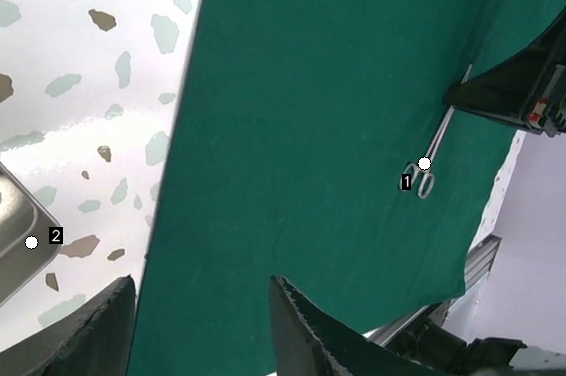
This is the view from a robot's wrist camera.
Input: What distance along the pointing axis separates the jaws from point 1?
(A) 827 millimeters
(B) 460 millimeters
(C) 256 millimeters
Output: C
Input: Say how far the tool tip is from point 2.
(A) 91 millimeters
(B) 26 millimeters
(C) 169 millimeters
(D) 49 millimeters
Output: A
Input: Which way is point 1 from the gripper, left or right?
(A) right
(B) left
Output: A
